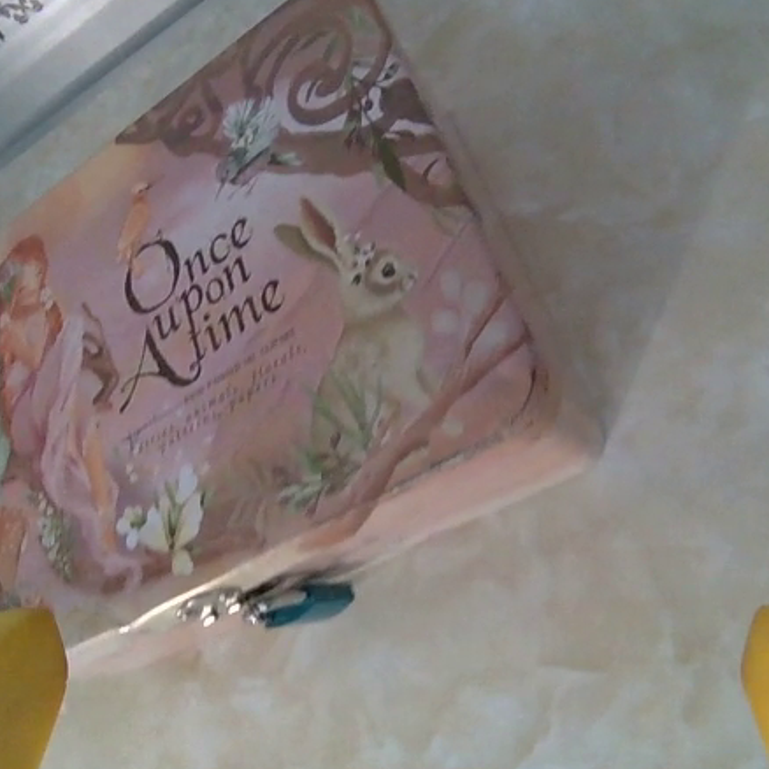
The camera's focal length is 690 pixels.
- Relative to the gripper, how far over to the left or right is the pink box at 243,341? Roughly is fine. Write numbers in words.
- Left five centimetres.
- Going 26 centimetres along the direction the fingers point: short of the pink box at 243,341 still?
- No.
